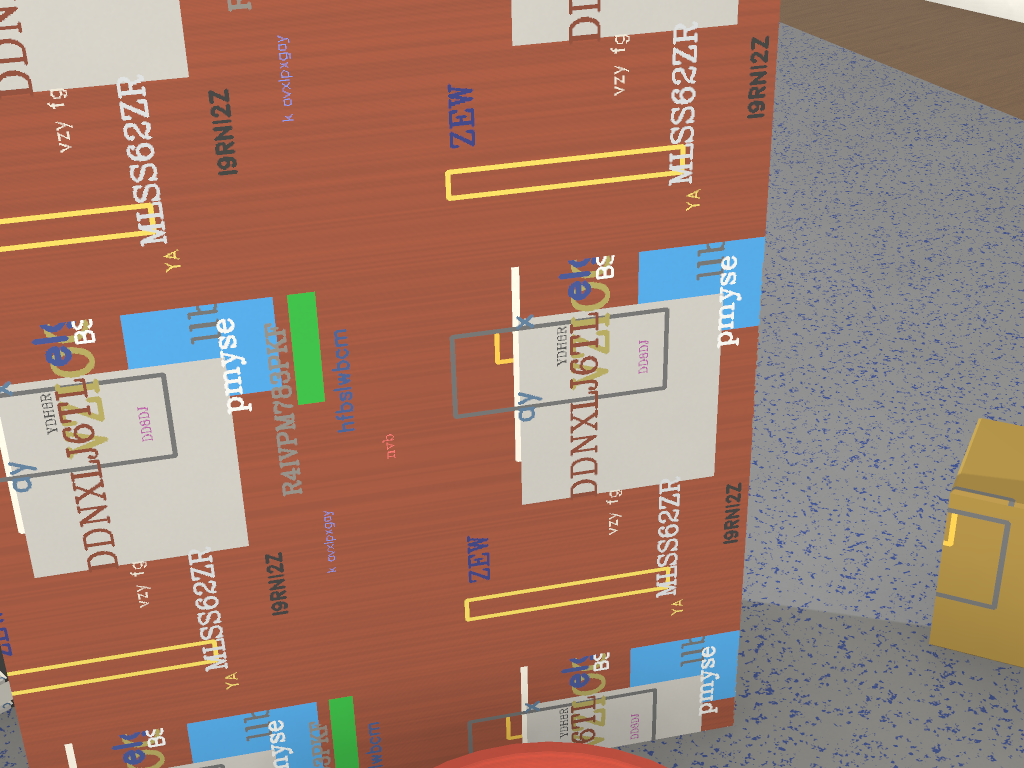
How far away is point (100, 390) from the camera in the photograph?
300mm

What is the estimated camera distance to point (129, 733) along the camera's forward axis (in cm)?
34.2

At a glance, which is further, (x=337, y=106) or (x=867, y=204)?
(x=867, y=204)

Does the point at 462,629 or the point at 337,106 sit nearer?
the point at 337,106

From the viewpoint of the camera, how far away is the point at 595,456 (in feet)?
1.095

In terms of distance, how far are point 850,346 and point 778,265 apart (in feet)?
0.209

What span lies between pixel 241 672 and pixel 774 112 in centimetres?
46.1

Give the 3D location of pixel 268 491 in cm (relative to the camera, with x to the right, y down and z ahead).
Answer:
(-4.8, 2.1, 32.0)

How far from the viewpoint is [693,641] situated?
0.365 m

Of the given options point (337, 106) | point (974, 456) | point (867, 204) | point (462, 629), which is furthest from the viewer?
point (867, 204)

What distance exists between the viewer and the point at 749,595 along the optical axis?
16.75 inches

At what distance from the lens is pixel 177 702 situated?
1.117 ft

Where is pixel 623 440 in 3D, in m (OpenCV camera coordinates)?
(0.023, 0.012, 0.333)

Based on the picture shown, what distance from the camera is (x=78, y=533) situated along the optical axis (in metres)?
0.315

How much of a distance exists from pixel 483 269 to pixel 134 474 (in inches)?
3.08

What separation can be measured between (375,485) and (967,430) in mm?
237

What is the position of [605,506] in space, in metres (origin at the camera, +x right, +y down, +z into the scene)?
(0.020, 0.026, 0.341)

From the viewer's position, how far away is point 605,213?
0.306 meters

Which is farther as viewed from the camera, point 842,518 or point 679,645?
point 842,518

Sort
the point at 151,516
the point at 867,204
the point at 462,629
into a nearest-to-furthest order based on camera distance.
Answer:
the point at 151,516 → the point at 462,629 → the point at 867,204

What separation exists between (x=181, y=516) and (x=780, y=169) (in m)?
0.410

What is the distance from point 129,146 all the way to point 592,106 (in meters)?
0.083

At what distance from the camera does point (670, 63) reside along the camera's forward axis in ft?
0.965
